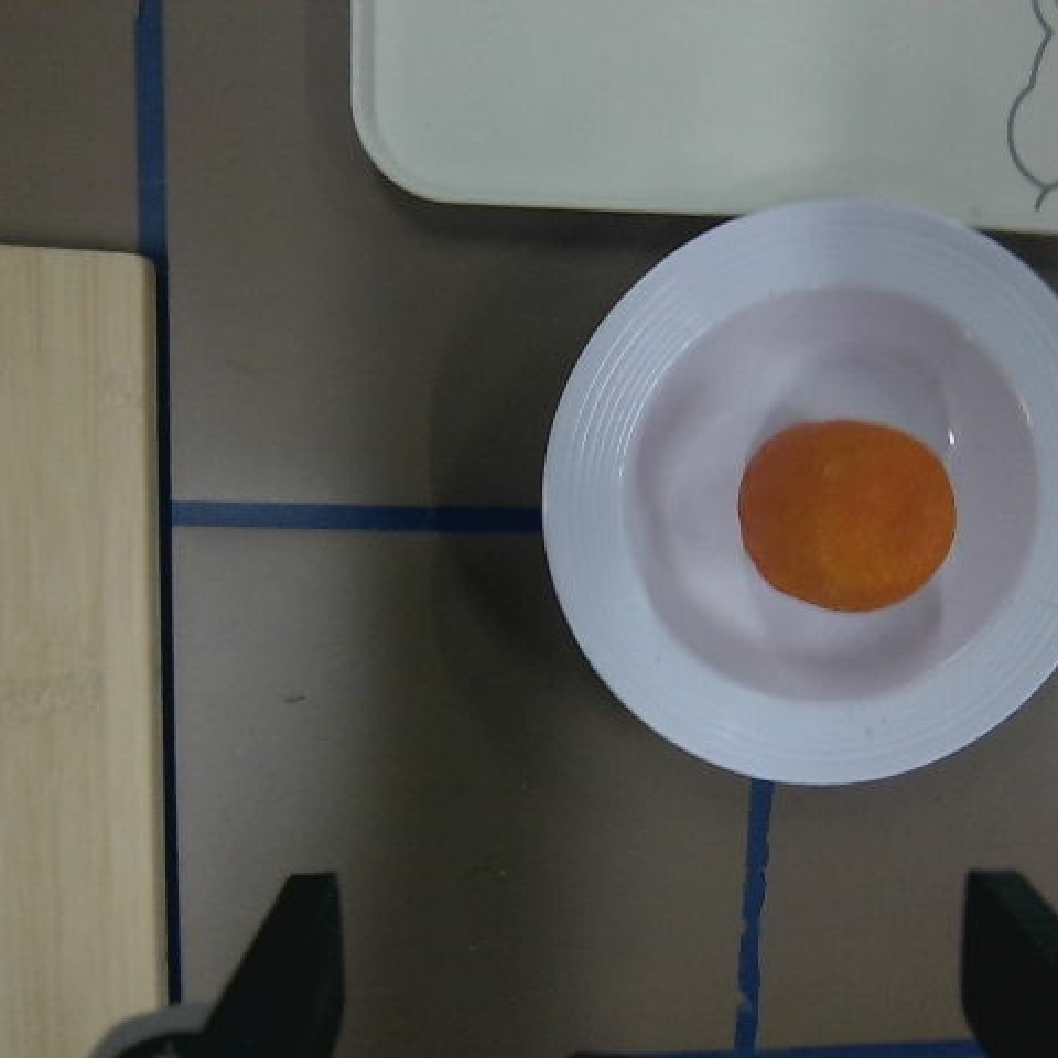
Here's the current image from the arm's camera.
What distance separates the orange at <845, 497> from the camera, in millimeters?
Looks like 339 millimeters.

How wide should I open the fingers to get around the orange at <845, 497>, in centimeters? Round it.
I'd put it at 7 centimeters.

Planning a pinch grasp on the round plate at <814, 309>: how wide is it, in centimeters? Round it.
22 centimeters, roughly.

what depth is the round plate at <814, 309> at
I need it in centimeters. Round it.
The round plate at <814, 309> sits about 38 centimeters away.

